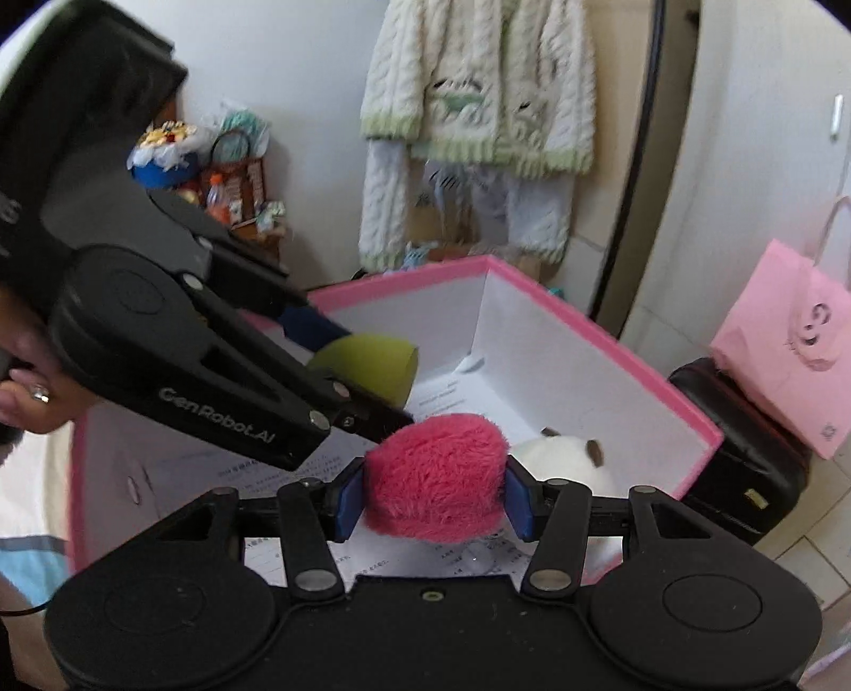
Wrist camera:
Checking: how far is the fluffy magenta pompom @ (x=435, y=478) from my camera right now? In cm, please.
12.5 cm
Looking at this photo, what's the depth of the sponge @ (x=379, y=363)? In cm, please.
16.9 cm
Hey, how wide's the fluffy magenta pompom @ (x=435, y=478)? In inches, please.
1.8 in
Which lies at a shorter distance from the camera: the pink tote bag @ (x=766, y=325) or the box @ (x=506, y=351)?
The box
